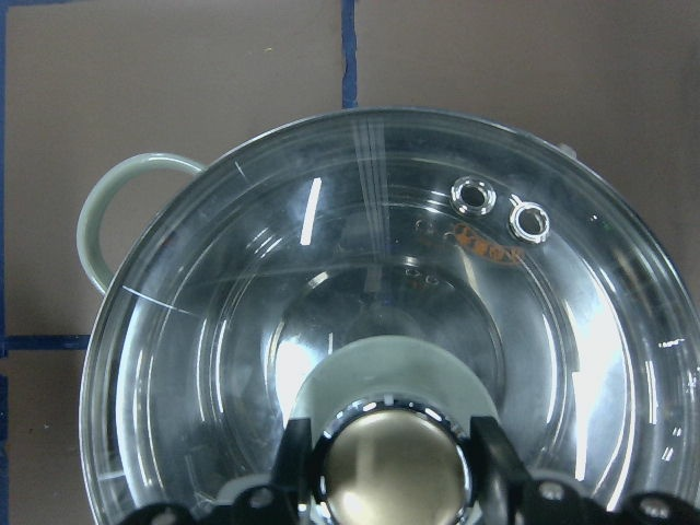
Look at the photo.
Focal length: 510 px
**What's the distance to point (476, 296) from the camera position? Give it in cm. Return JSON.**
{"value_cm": 24.9}

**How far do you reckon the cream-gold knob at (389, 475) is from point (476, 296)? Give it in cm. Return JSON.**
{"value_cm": 13.2}

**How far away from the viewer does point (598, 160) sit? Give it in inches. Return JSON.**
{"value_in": 12.8}

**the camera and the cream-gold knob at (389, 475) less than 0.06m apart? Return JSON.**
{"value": false}

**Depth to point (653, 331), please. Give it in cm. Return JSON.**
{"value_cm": 19.4}

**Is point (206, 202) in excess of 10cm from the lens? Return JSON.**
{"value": true}

